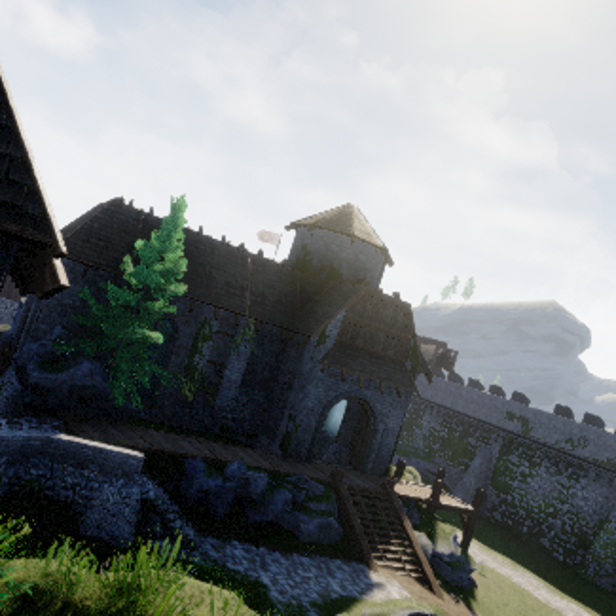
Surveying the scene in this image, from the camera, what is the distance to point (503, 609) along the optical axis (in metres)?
30.5

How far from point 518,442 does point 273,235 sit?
36069 millimetres

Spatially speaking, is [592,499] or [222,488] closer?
[222,488]

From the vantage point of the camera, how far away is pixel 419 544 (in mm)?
26585

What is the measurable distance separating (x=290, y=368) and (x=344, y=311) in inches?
162

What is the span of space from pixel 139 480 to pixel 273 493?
6354 millimetres

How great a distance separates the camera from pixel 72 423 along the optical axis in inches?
897

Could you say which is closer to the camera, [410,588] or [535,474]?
[410,588]

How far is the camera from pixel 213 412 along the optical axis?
30.0 meters

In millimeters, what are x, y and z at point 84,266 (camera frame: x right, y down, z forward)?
(-9847, -1845, 26525)

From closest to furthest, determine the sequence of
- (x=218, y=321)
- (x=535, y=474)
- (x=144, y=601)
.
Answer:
(x=144, y=601)
(x=218, y=321)
(x=535, y=474)

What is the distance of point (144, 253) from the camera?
24639mm

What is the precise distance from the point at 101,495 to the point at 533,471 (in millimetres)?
41395

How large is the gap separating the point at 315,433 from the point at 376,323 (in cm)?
623

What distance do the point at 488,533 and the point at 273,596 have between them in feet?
108

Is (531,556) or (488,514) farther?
(488,514)

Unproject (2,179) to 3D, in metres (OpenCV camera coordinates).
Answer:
(-3.04, -1.28, 5.97)

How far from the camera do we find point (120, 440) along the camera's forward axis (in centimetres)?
2256

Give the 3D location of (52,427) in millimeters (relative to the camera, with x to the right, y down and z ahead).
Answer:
(-9068, 4206, 21523)

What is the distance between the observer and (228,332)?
98.8 feet

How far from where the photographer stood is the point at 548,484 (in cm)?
4922

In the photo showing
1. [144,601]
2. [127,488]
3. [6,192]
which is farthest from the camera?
[127,488]

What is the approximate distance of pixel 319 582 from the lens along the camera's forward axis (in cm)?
2092
